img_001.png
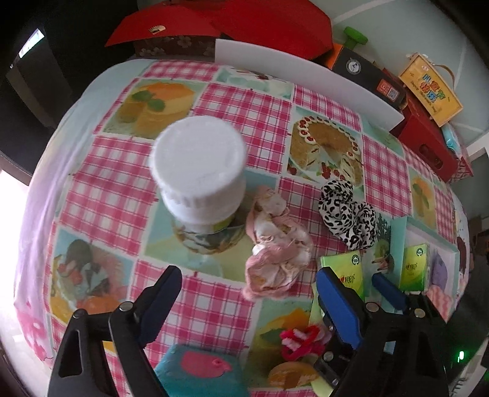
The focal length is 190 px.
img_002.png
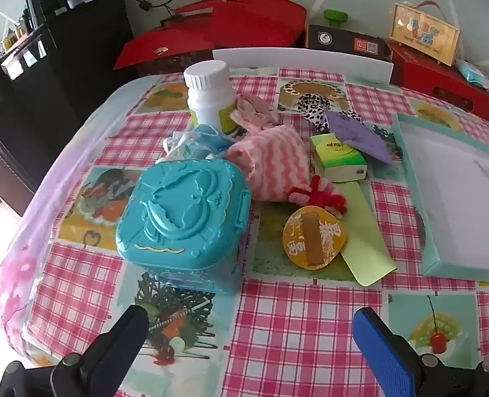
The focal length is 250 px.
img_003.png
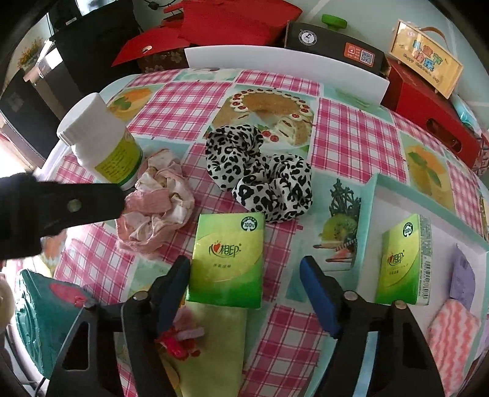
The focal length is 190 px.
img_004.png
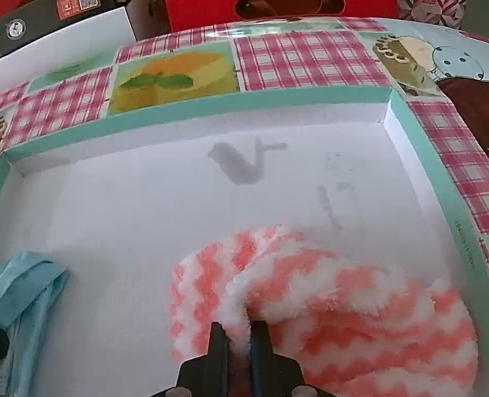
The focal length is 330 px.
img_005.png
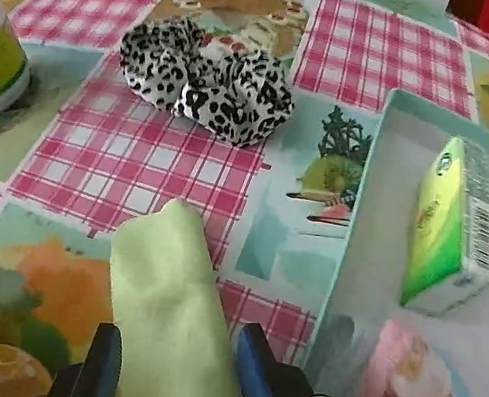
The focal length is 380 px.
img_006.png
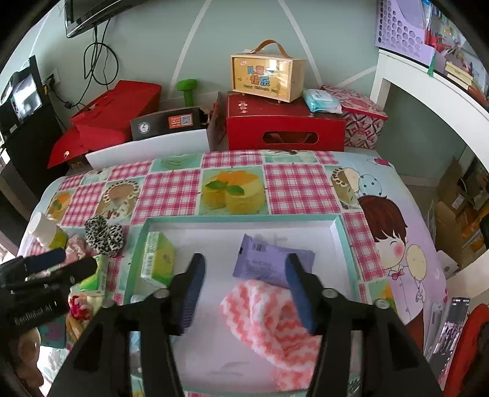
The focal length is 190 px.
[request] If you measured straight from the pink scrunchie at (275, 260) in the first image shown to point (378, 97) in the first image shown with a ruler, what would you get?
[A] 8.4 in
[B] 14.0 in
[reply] B
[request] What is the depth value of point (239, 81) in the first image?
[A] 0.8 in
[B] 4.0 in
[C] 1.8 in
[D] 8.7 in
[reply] D
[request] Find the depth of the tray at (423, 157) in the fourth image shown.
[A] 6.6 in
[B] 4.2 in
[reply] A
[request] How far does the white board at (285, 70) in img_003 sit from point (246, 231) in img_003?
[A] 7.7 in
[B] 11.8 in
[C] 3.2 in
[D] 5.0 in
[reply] B
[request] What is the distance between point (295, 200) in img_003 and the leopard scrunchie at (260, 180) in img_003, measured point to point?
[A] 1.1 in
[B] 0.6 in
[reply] A
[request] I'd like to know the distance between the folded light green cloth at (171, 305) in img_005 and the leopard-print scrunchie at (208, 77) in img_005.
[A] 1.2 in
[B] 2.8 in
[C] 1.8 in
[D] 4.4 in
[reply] D
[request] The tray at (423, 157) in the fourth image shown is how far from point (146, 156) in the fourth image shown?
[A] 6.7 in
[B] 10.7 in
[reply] A
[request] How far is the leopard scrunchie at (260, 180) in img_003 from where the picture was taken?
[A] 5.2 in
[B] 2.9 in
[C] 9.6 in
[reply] A
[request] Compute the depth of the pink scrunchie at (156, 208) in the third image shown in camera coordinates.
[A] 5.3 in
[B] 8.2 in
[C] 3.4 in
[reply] A
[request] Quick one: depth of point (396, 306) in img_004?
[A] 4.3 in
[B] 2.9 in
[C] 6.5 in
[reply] A
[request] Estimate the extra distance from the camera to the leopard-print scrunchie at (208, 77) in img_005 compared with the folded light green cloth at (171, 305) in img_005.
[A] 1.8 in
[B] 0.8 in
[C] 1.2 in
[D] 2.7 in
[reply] A
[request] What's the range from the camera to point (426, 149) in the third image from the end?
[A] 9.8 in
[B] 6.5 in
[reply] B
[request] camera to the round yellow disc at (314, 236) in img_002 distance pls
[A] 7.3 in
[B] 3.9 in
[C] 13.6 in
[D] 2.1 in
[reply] A
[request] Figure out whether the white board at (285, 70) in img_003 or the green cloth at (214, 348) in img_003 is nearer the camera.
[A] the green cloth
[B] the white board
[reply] A
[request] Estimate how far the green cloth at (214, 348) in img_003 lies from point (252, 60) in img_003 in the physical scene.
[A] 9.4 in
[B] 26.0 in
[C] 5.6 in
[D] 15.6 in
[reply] D
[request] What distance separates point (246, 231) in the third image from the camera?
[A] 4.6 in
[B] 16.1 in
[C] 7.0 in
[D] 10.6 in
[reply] A
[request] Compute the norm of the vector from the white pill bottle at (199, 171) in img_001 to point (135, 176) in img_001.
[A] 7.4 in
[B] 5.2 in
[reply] B
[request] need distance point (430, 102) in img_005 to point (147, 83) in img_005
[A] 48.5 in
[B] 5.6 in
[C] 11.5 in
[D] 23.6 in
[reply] B
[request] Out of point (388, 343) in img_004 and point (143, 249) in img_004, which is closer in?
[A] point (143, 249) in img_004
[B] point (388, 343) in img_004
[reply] B
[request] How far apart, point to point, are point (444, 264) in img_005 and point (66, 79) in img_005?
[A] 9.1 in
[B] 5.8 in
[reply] A
